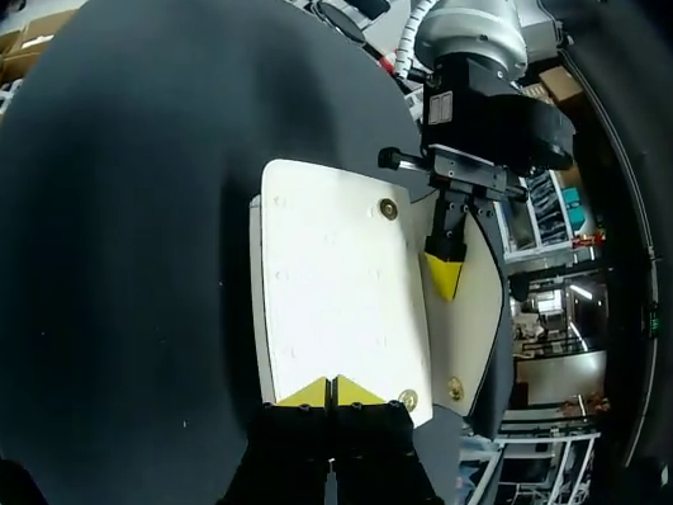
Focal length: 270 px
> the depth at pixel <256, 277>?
about 5.7 in
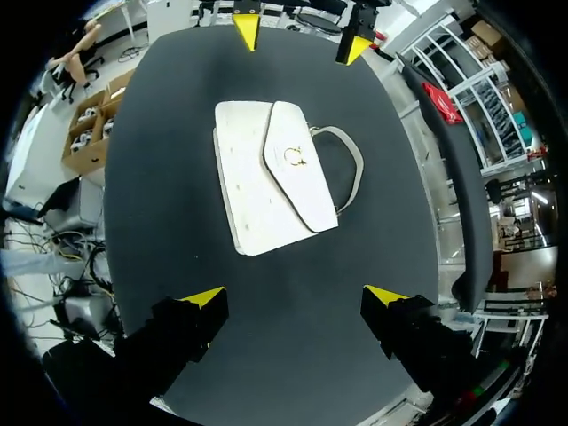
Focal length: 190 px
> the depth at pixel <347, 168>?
about 12.8 in
